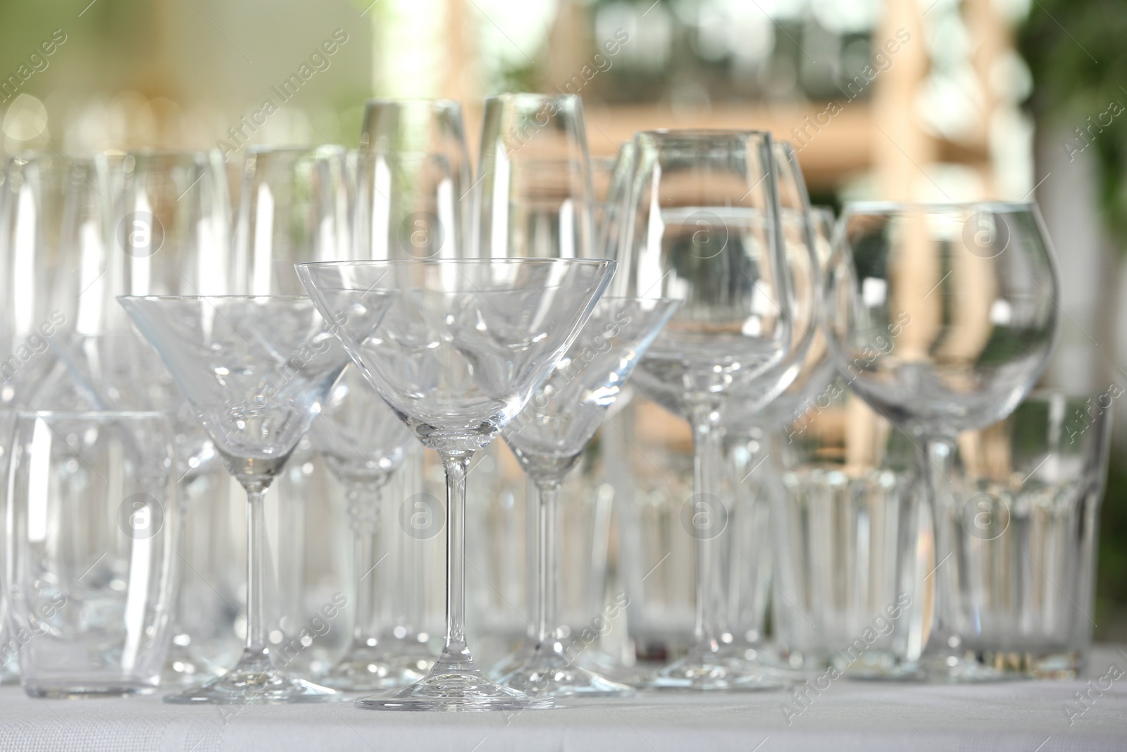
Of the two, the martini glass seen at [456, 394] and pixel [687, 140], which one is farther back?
pixel [687, 140]
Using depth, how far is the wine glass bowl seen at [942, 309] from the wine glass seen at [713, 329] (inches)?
about 4.7 inches
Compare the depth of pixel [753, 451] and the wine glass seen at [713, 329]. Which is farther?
pixel [753, 451]
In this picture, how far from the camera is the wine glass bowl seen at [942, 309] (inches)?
about 38.4 inches
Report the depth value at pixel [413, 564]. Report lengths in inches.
about 39.7 inches
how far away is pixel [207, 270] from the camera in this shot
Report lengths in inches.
about 38.9 inches
